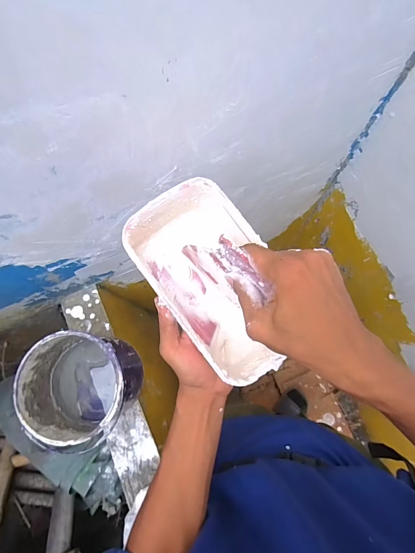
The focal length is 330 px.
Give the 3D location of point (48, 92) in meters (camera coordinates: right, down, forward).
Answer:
(-0.138, -0.160, 0.286)

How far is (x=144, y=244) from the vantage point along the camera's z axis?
370mm

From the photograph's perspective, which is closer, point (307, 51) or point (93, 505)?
point (307, 51)

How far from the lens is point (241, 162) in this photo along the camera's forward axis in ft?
1.768

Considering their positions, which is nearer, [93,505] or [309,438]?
[309,438]

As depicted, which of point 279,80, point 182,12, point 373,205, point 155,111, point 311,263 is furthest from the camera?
point 373,205

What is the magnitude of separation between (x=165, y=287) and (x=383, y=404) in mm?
232

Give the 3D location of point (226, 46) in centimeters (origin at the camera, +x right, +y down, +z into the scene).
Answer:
(1.8, -21.8, 31.0)

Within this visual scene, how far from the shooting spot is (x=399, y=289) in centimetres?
74.4

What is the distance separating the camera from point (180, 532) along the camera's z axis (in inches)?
13.32

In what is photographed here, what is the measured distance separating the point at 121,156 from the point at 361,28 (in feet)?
1.004

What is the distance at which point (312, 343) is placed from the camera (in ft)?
0.775

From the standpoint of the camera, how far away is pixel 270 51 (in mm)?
347

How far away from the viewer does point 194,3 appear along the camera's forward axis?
26.6cm

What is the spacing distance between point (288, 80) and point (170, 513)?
0.506 m

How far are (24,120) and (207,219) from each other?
7.80 inches

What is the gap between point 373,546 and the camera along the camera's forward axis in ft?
0.923

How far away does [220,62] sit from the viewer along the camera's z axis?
325 mm

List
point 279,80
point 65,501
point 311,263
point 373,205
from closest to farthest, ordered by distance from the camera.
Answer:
point 311,263
point 279,80
point 373,205
point 65,501

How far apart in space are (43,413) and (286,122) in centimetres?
65.5

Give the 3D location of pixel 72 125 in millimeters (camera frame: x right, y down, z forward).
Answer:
(-134, -150, 327)

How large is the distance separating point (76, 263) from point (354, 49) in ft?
1.809

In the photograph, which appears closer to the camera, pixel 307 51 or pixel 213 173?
pixel 307 51
